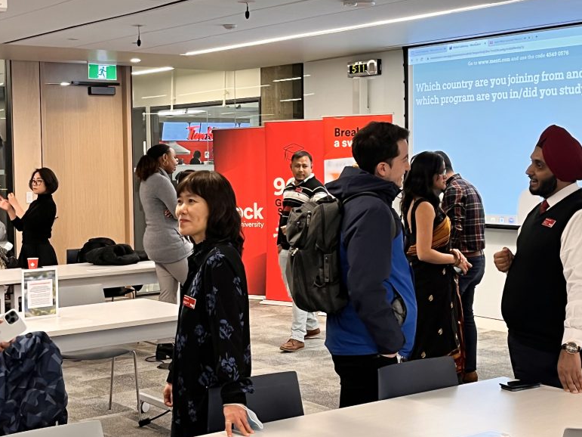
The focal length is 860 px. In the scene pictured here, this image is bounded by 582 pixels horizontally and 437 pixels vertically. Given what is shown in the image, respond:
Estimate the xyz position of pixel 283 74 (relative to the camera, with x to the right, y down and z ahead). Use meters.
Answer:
(-0.10, -1.88, 11.30)

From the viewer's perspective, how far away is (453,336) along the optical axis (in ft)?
17.3

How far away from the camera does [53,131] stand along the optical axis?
1052cm

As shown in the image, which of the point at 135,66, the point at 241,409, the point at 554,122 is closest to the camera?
the point at 241,409

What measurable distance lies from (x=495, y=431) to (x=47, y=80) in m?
8.73

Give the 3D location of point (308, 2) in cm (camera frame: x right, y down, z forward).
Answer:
(13, -168, 675)

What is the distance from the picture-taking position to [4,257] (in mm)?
7582

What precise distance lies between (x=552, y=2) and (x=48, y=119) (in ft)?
20.1

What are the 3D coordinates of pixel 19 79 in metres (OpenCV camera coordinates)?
(-3.23, -1.66, 10.20)

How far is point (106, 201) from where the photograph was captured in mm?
11016

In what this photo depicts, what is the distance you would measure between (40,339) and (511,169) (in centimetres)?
680

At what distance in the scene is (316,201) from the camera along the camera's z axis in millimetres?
3591

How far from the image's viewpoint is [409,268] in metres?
3.58

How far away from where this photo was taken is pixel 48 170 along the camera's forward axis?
7830mm

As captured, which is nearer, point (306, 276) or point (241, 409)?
point (241, 409)

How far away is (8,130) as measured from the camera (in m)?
10.2

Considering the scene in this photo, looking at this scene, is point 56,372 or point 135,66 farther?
point 135,66

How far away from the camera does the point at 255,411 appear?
9.76 ft

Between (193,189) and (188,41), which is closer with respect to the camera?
(193,189)

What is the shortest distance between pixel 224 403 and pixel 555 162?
162 centimetres

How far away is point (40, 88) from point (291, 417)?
8.25m

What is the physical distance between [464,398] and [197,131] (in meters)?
8.72

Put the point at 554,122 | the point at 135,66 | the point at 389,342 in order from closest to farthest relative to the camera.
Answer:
the point at 389,342, the point at 554,122, the point at 135,66
